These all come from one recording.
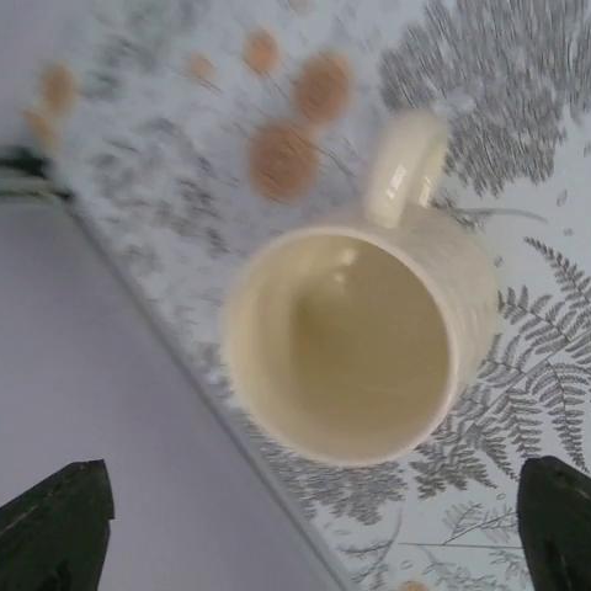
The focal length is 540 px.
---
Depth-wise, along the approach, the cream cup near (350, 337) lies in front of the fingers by 0.171 metres.
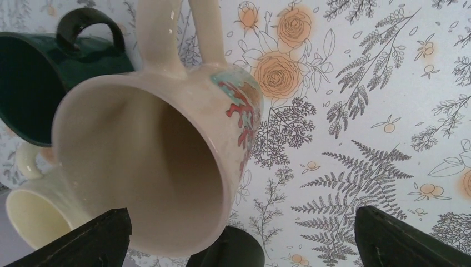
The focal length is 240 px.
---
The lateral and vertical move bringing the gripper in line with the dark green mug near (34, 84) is 0.187 metres left and 0.020 metres up.
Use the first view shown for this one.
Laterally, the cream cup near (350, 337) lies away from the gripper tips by 0.021 metres right.
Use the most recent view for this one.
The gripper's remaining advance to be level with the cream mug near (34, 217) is 0.126 metres.
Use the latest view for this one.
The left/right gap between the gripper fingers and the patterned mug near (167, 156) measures 0.054 metres left.
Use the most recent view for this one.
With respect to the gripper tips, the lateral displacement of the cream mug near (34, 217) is 0.230 metres left.
